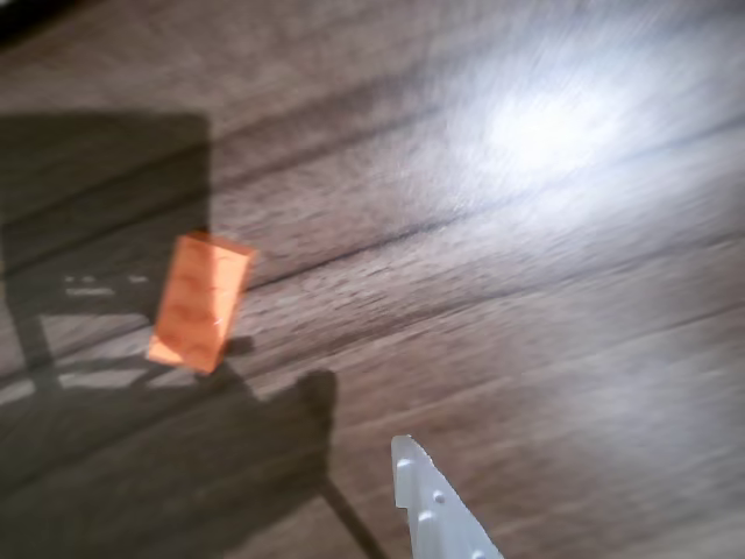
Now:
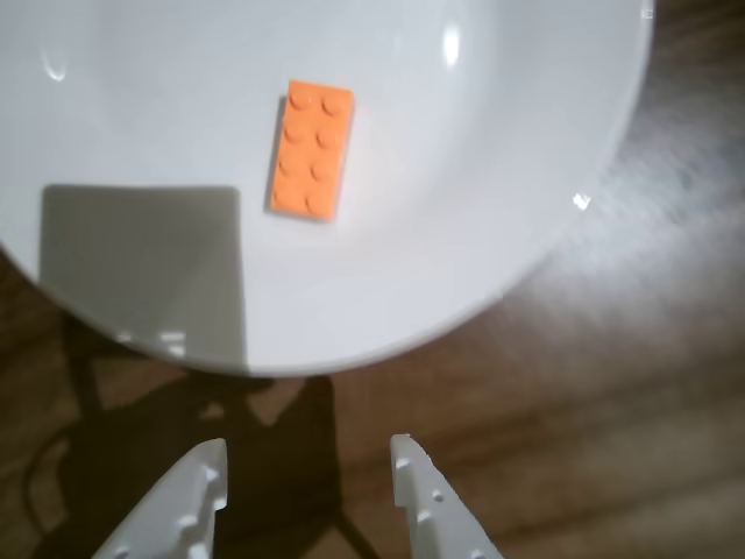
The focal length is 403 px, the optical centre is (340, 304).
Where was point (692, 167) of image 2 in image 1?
out of view
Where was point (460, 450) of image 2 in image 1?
[150, 206]
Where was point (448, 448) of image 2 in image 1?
[136, 205]
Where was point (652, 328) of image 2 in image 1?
[349, 33]
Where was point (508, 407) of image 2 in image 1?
[197, 147]
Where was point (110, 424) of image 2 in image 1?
out of view
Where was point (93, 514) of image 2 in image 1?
out of view
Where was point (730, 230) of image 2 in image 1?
out of view
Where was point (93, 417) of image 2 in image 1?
out of view
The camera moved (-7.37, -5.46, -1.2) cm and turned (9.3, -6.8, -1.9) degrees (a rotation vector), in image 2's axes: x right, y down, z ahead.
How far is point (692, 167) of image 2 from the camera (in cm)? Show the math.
Match in image 1: out of view, so can't triangulate
Estimated depth ≈ 11.3 cm
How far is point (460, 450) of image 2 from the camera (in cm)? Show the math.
Match in image 1: (150, 206)
Lens distortion: small
With the camera's turn undone = (150, 206) rotated by (-9.3, 6.8, 1.9) degrees = (212, 271)
Disparity in x = 212 - 460 = -248 px
Pixels from centre = 212 - 340 = -128 px
Depth = (focal length · move right - pixels from centre · move ahead) / disparity = (403 · (-7.37) - (-128) · (-1.2)) / (-248) = (-2970.11 - 153.6) / (-248) = -3123.71 / (-248) = 12.6 cm
